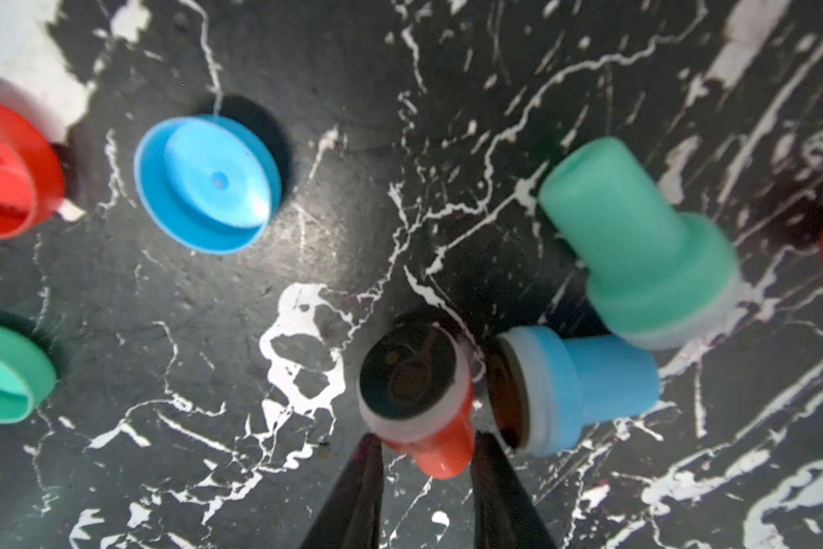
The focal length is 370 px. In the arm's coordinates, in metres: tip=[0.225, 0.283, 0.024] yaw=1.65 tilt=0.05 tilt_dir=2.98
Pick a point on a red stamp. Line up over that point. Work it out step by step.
Red stamp: pixel (414, 404)
Going straight down, the gripper lands at: (433, 452)
Error right in the image ≈ -0.004 m
Error up in the image ≈ 0.024 m
Image right, in the arm's axes = (cos(yaw), sin(yaw)) = (cos(1.65), sin(1.65)) = (-0.079, 0.997)
Image up, in the arm's axes = (-sin(yaw), cos(yaw)) = (-0.997, -0.079)
Move = error right × image right + error up × image up = -0.004 × (-0.079, 0.997) + 0.024 × (-0.997, -0.079) = (-0.024, -0.006) m
Goal = tip + move = (0.225, 0.283) + (-0.024, -0.006) = (0.201, 0.277) m
Length of the move = √((-0.024)² + (-0.006)²) = 0.025 m
Lined up before moving (within 0.02 m)? 0.025 ≥ 0.02, so no
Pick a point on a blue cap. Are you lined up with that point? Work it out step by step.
Blue cap: pixel (209, 183)
Going straight down, the gripper lands at: (433, 452)
Error right in the image ≈ -0.048 m
Error up in the image ≈ 0.064 m
Image right, in the arm's axes = (cos(yaw), sin(yaw)) = (cos(1.65), sin(1.65)) = (-0.079, 0.997)
Image up, in the arm's axes = (-sin(yaw), cos(yaw)) = (-0.997, -0.079)
Move = error right × image right + error up × image up = -0.048 × (-0.079, 0.997) + 0.064 × (-0.997, -0.079) = (-0.060, -0.053) m
Goal = tip + move = (0.225, 0.283) + (-0.060, -0.053) = (0.165, 0.230) m
Length of the move = √((-0.060)² + (-0.053)²) = 0.080 m
Lined up (within 0.02 m)? 0.080 ≥ 0.02, so no
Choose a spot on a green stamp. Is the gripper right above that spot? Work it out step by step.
Green stamp: pixel (638, 244)
Going straight down, the gripper lands at: (433, 452)
Error right in the image ≈ 0.037 m
Error up in the image ≈ 0.057 m
Image right, in the arm's axes = (cos(yaw), sin(yaw)) = (cos(1.65), sin(1.65)) = (-0.079, 0.997)
Image up, in the arm's axes = (-sin(yaw), cos(yaw)) = (-0.997, -0.079)
Move = error right × image right + error up × image up = 0.037 × (-0.079, 0.997) + 0.057 × (-0.997, -0.079) = (-0.060, 0.032) m
Goal = tip + move = (0.225, 0.283) + (-0.060, 0.032) = (0.165, 0.315) m
Length of the move = √((-0.060)² + 0.032²) = 0.068 m
Lined up (within 0.02 m)? 0.068 ≥ 0.02, so no
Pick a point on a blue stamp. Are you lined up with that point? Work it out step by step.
Blue stamp: pixel (576, 387)
Going straight down, the gripper lands at: (433, 452)
Error right in the image ≈ 0.030 m
Error up in the image ≈ 0.027 m
Image right, in the arm's axes = (cos(yaw), sin(yaw)) = (cos(1.65), sin(1.65)) = (-0.079, 0.997)
Image up, in the arm's axes = (-sin(yaw), cos(yaw)) = (-0.997, -0.079)
Move = error right × image right + error up × image up = 0.030 × (-0.079, 0.997) + 0.027 × (-0.997, -0.079) = (-0.029, 0.028) m
Goal = tip + move = (0.225, 0.283) + (-0.029, 0.028) = (0.196, 0.311) m
Length of the move = √((-0.029)² + 0.028²) = 0.040 m
Lined up (within 0.02 m)? 0.040 ≥ 0.02, so no
